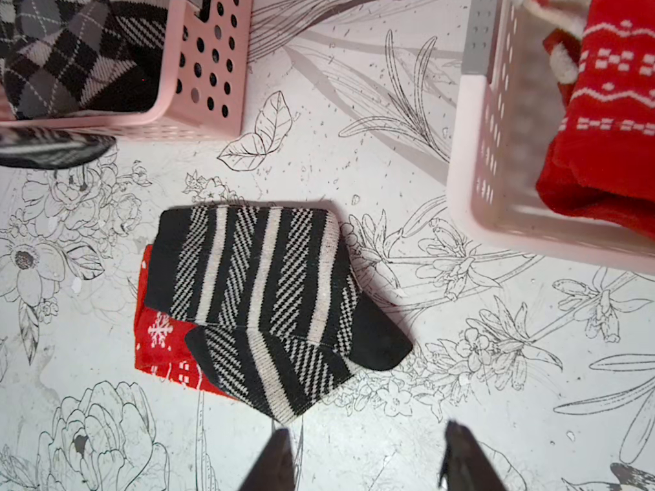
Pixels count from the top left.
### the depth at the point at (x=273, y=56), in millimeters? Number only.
308

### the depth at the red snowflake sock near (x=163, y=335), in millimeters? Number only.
325

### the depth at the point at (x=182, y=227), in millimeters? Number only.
328

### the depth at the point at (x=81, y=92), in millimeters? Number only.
288

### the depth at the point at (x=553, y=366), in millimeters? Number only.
235

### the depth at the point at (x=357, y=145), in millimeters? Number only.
283

